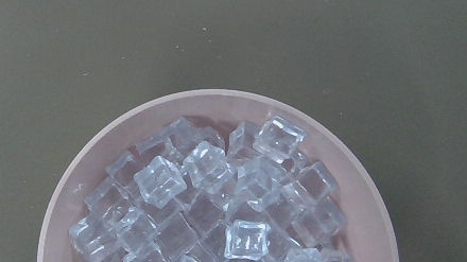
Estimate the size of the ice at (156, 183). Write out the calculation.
Real span: about 2.8 cm
Opposite edges: (142, 195), (178, 167)
Span in pixels = sqrt((178 - 142)^2 + (195 - 167)^2) = 46 px
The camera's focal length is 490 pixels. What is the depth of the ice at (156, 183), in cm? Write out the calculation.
Depth = focal length * real span / span in pixels = 490 * 2.8 / 46 = 29.8 cm
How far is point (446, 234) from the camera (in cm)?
35.5
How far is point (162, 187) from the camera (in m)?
0.309
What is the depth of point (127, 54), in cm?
38.2
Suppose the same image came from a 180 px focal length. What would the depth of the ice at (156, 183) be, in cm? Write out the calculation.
Depth = focal length * real span / span in pixels = 180 * 2.8 / 46 = 11.0 cm
